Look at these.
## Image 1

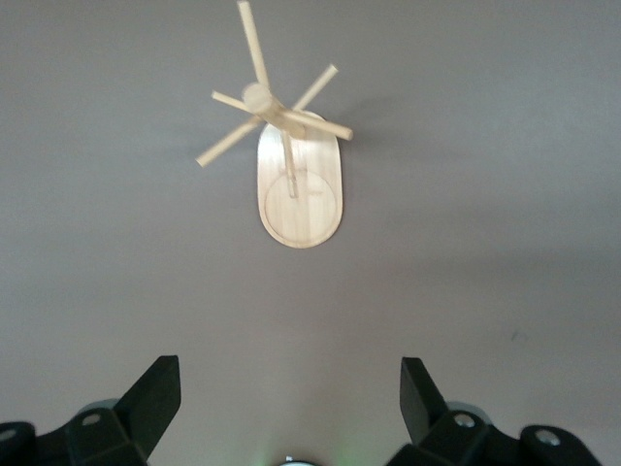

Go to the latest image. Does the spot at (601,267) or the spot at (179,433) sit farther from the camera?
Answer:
I'd go with the spot at (179,433).
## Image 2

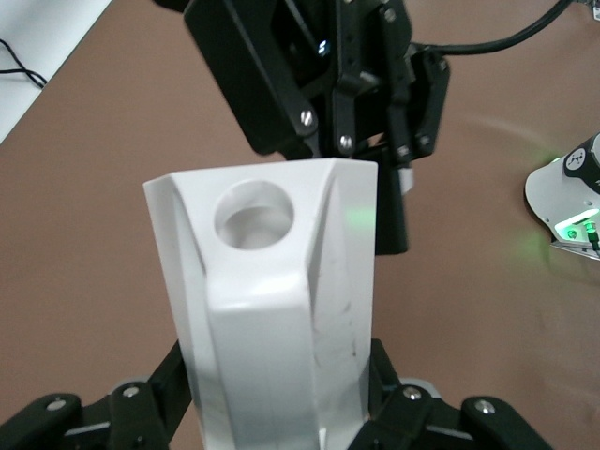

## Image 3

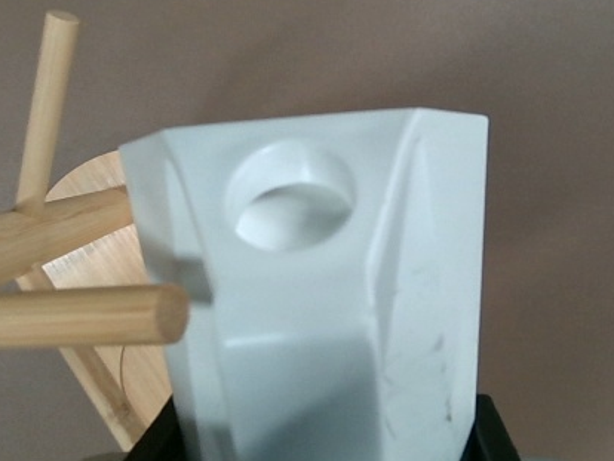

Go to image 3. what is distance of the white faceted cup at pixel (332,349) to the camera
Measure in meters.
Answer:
The camera is 0.111 m from the white faceted cup at pixel (332,349).
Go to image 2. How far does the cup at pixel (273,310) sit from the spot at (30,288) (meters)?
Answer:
About 0.571 m, straight-line.
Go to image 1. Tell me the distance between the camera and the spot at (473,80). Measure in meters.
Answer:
About 0.570 m.
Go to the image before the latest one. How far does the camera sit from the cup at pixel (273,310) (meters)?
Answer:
Maybe 0.105 m.
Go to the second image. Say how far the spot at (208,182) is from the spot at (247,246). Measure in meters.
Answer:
Around 0.024 m, point to point.
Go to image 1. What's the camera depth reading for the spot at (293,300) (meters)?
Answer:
It's about 0.653 m away.
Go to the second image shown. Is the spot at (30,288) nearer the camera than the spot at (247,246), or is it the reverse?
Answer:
The spot at (247,246), it seems.
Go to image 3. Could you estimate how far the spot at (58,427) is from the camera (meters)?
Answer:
Maybe 0.385 m.
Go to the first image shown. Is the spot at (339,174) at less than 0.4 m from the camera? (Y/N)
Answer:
N
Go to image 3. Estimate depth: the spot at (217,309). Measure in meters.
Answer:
0.109 m or so.
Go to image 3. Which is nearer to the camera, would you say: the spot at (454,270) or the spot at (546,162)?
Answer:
I'd say the spot at (454,270).
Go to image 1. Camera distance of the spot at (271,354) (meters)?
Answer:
0.675 m from the camera.
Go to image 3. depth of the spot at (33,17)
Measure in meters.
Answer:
The spot at (33,17) sits about 0.351 m away.
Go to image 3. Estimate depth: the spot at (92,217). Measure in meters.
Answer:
That's 0.286 m.
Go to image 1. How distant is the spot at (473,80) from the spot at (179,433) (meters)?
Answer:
Looks like 0.813 m.
